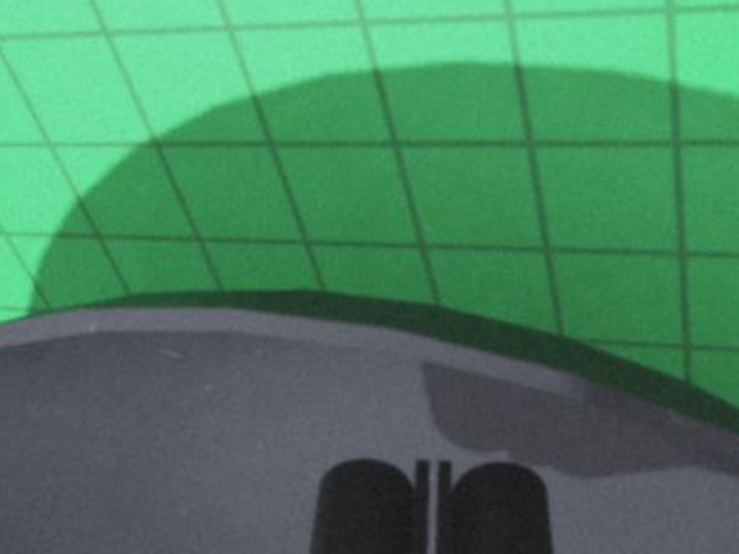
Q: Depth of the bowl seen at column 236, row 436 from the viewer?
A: Approx. 16.6 centimeters
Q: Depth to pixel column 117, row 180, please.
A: Approx. 13.8 centimeters
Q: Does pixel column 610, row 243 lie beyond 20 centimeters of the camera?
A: No
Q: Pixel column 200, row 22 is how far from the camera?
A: Approx. 11.5 centimeters
